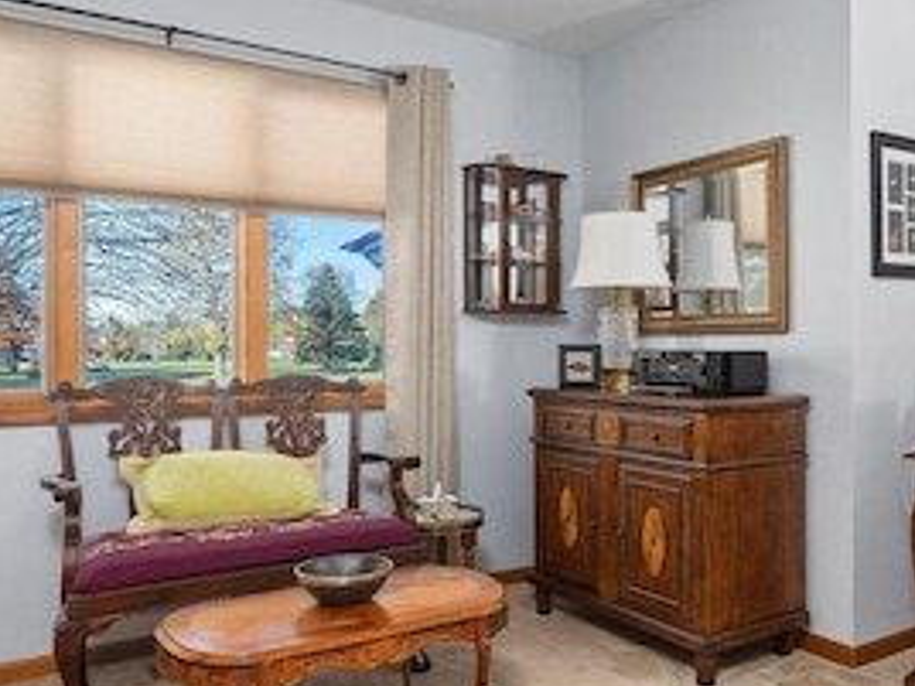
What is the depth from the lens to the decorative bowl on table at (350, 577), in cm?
232.4
